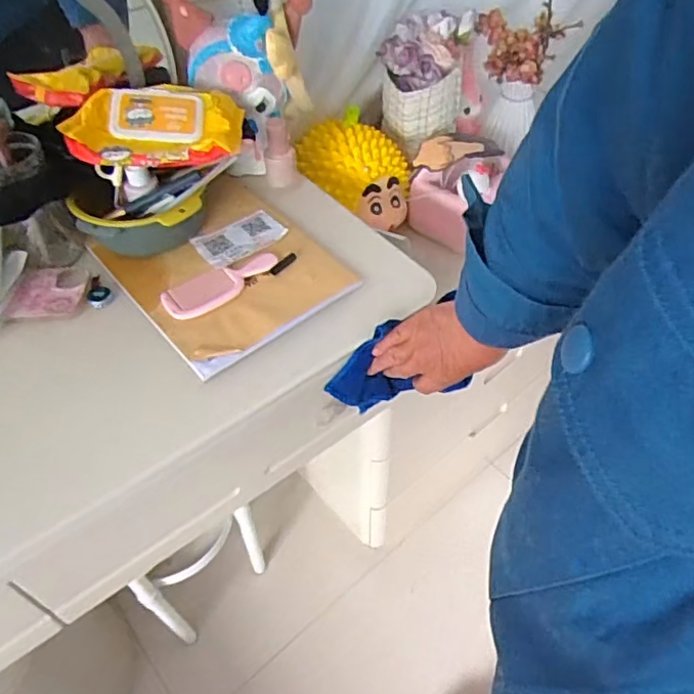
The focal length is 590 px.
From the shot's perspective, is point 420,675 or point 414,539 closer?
point 420,675

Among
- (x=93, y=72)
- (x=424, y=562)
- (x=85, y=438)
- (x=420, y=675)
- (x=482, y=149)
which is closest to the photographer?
(x=85, y=438)

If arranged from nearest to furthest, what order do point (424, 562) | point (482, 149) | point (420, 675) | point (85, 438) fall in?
point (85, 438) < point (482, 149) < point (420, 675) < point (424, 562)

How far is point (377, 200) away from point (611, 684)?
77.2 cm

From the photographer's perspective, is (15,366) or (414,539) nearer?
(15,366)

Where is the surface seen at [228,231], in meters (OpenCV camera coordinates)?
(-0.142, -0.138, 0.707)

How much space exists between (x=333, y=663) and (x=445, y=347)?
2.644 feet

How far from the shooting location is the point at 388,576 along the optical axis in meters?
1.175

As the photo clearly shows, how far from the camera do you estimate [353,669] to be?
1.094 meters

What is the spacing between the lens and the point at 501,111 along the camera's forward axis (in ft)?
3.357

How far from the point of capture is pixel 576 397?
17.3 centimetres

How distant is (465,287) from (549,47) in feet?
2.092

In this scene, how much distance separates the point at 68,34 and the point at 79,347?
869mm

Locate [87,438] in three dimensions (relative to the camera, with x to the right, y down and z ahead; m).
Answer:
(-0.246, 0.087, 0.560)

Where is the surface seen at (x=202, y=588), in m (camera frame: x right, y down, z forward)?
(-0.280, 0.466, 1.141)

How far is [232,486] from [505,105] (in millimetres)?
783

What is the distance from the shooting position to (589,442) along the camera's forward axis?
0.170 m

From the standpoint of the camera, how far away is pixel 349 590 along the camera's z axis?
1170 mm

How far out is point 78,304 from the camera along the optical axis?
635 mm

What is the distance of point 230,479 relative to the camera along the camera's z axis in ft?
2.039

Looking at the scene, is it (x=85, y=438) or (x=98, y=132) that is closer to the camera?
(x=85, y=438)

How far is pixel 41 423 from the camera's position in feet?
1.858

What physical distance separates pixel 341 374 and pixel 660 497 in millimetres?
464
